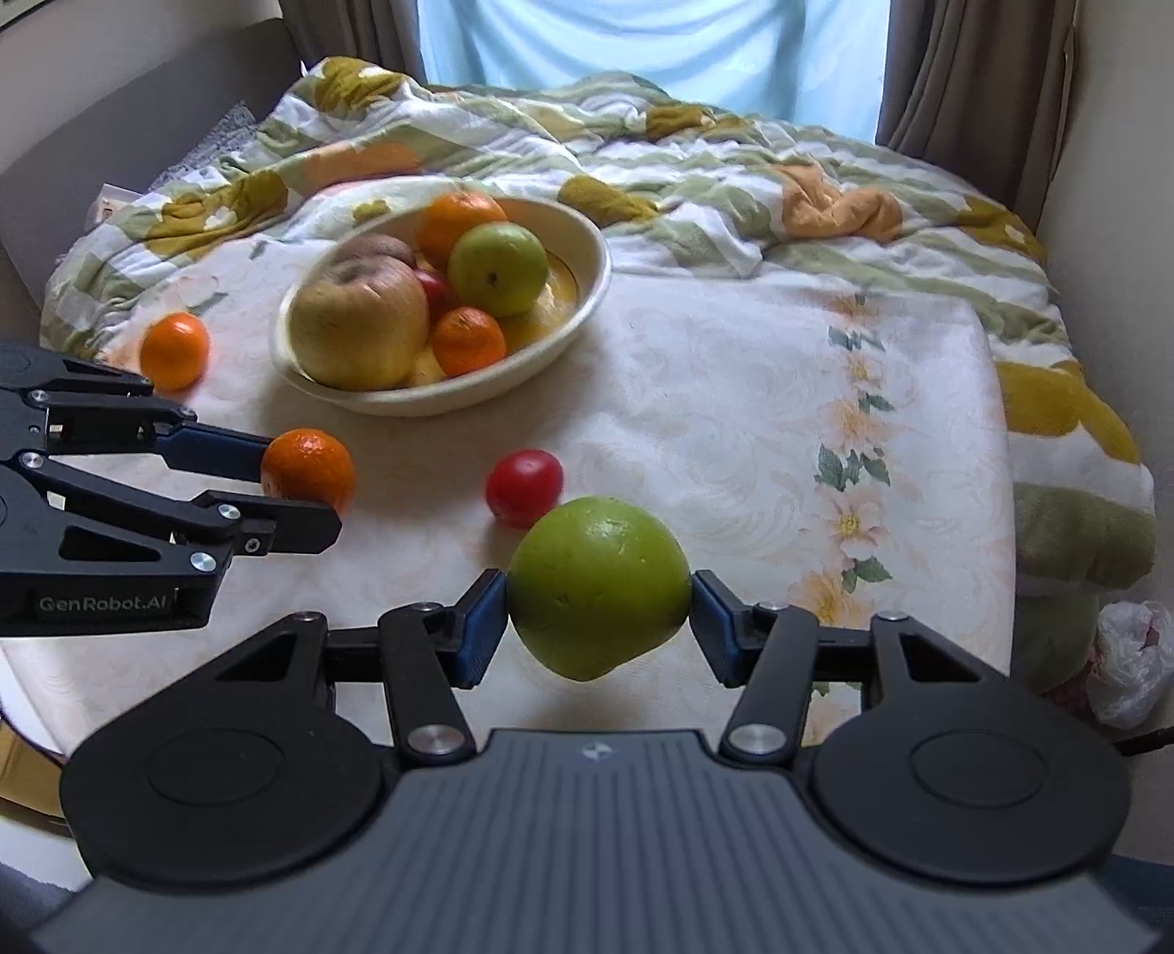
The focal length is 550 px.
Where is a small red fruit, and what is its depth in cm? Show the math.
Location: (523, 488)
Edges: (492, 512), (557, 459)
Size in the image = √((557 - 492)² + (512 - 459)²) = 84 px
Real size ≈ 3.3 cm
Distance from the camera = focal length × real size / size in the image = 550 × 3.3 / 84 = 21.6 cm
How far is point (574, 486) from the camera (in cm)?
23.4
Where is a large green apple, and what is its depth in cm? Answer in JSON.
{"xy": [499, 260], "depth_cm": 26.4}
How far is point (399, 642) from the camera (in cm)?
8.3
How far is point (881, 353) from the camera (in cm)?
27.9
